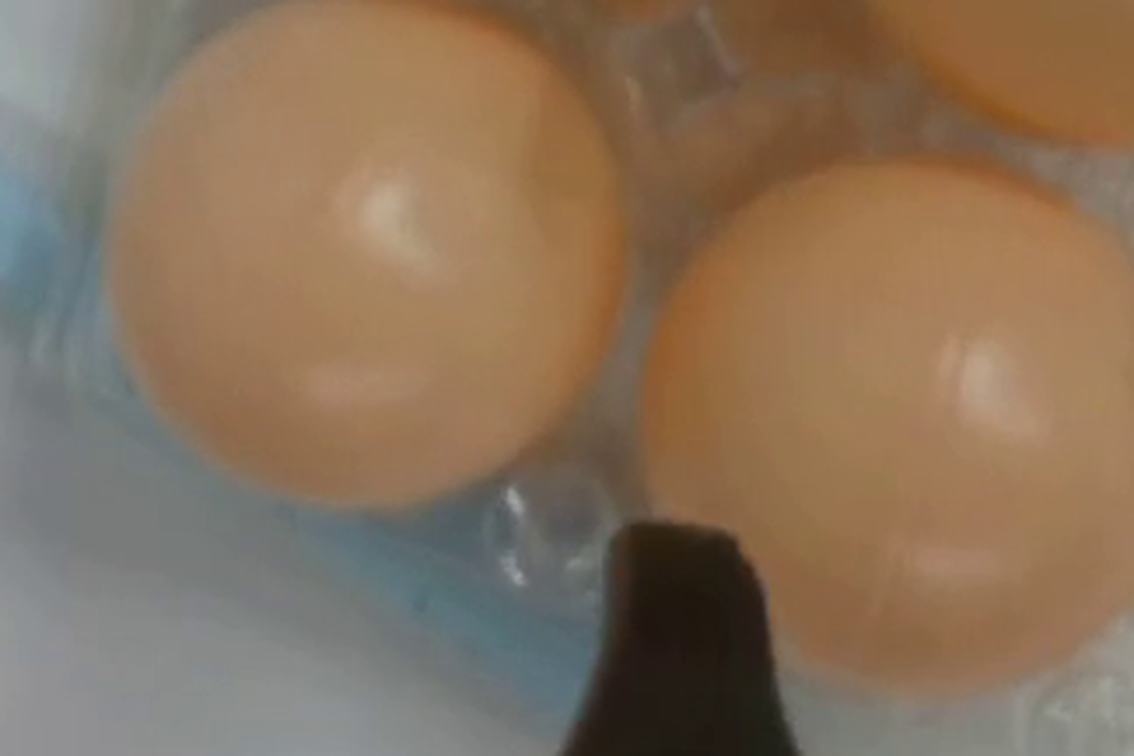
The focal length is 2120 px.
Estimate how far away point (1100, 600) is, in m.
0.170
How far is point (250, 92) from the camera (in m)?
0.184
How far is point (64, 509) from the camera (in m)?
0.258
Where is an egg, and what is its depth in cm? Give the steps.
Position in the image: (918, 383)
Endpoints: (737, 217), (1118, 618)
Size in the image = sqrt((1118 - 737)^2 + (618 - 217)^2) = 553 px
Actual size: about 4.5 cm
Depth = focal length * actual size / size in the image = 2120 * 4.5 / 553 = 17.3 cm
